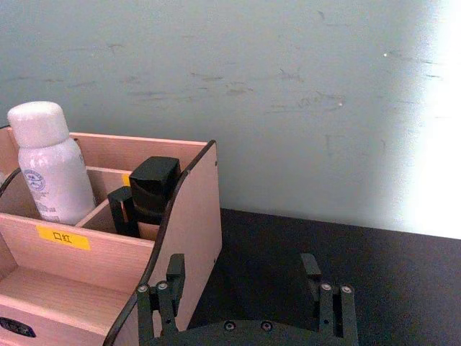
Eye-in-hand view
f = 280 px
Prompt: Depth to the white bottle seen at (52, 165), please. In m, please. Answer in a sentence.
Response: The camera sees the white bottle seen at (52, 165) at a depth of 0.213 m.

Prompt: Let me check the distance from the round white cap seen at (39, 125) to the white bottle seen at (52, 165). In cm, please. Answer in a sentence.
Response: As the crow flies, the round white cap seen at (39, 125) to the white bottle seen at (52, 165) is 3.0 cm.

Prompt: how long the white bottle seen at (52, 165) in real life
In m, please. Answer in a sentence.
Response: The estimate for the length of the white bottle seen at (52, 165) is 0.100 m.

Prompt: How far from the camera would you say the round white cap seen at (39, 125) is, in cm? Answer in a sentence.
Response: The distance between the lens and the round white cap seen at (39, 125) is 20.2 cm.

